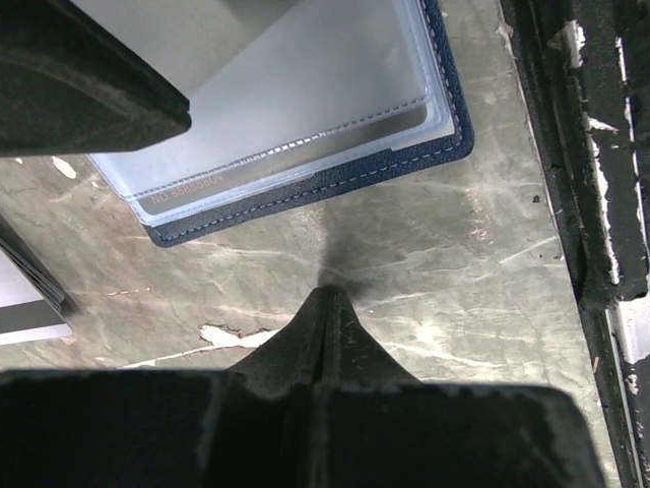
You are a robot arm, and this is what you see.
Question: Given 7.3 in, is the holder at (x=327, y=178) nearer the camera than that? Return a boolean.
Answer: true

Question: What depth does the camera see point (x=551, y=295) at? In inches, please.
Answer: 5.3

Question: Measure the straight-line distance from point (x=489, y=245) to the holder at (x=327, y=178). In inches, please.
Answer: 2.0

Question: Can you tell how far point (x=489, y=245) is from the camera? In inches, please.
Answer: 5.0

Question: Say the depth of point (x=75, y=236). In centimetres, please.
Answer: 16.0

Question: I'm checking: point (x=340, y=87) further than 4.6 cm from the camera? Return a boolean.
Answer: true

